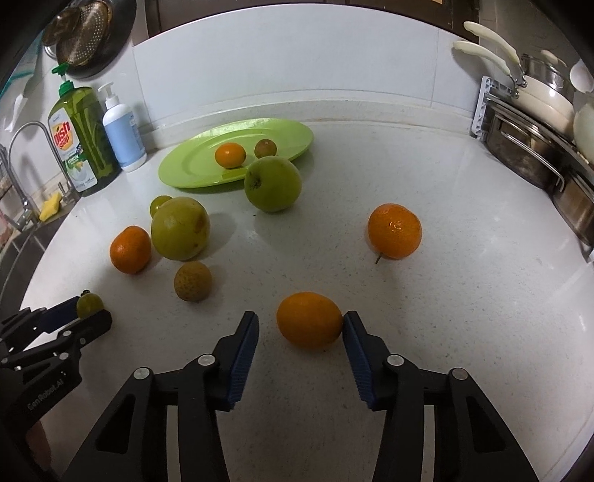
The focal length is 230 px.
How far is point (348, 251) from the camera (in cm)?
16.9
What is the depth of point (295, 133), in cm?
29.3
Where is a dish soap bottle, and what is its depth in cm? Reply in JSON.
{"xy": [124, 124], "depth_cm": 25.5}
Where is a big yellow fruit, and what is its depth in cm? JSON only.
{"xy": [180, 226], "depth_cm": 14.3}
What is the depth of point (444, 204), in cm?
20.6
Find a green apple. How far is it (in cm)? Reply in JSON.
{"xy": [273, 181], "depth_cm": 17.2}
